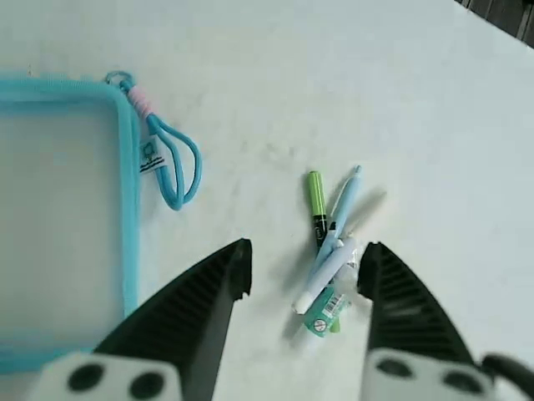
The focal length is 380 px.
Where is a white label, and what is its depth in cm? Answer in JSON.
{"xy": [153, 159], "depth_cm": 30.5}
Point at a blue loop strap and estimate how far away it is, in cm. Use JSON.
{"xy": [175, 198], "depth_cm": 30.2}
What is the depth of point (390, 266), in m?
0.11
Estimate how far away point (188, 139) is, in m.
0.31
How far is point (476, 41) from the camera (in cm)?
41.1
